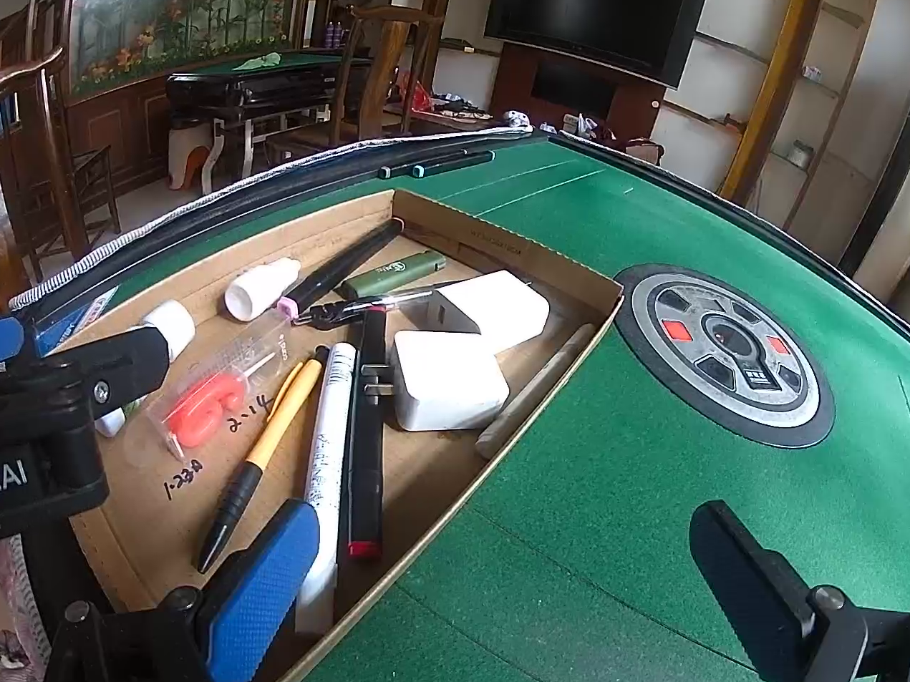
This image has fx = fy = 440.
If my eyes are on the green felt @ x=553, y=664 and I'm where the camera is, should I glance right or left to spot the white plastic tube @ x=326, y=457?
left
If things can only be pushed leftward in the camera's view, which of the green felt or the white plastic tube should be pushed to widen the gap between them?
the white plastic tube
